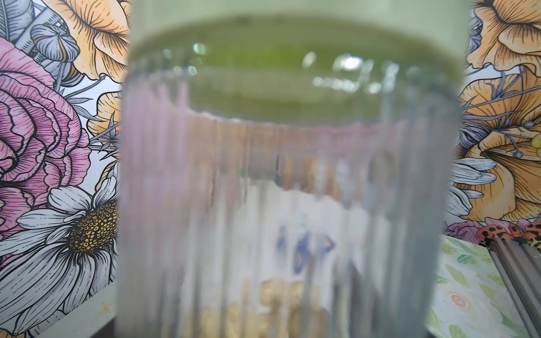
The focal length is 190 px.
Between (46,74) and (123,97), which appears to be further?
(123,97)

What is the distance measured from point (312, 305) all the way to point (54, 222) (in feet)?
1.539

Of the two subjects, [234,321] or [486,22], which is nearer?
[234,321]

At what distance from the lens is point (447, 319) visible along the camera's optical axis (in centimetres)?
34.0

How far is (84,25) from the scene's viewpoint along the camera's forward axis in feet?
1.058

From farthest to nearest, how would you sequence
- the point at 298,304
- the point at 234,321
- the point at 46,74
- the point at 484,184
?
1. the point at 484,184
2. the point at 46,74
3. the point at 234,321
4. the point at 298,304

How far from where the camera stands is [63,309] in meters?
0.359

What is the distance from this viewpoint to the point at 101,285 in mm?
408

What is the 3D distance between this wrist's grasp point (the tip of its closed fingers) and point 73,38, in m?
0.459

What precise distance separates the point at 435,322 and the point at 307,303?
1.484ft

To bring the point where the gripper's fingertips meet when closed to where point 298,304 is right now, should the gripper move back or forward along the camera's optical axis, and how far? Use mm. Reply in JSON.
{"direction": "back", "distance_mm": 18}

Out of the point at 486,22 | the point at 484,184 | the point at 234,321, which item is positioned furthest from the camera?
the point at 484,184

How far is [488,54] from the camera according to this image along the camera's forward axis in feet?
1.421

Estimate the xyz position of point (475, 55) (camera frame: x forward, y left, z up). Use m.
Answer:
(0.445, -0.496, 0.238)

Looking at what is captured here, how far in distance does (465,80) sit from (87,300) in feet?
3.143

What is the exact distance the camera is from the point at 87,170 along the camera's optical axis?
0.357 metres

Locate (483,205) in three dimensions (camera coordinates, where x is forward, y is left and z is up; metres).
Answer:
(0.505, -0.585, -0.104)

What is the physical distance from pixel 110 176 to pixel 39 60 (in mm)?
200

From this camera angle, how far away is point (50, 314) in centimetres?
34.5

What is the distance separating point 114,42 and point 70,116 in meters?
0.152

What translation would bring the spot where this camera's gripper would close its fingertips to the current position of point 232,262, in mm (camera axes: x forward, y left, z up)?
(99, 33, -44)

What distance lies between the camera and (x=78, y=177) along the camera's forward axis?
34.8 centimetres

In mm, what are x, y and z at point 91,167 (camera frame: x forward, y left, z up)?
(361, 330, -8)

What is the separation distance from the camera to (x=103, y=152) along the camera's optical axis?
14.70 inches

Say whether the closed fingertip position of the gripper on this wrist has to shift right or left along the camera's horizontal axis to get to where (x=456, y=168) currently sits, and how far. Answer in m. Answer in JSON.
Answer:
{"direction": "right", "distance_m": 0.520}

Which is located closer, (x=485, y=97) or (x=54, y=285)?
(x=54, y=285)

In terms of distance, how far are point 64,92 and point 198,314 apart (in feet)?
1.277
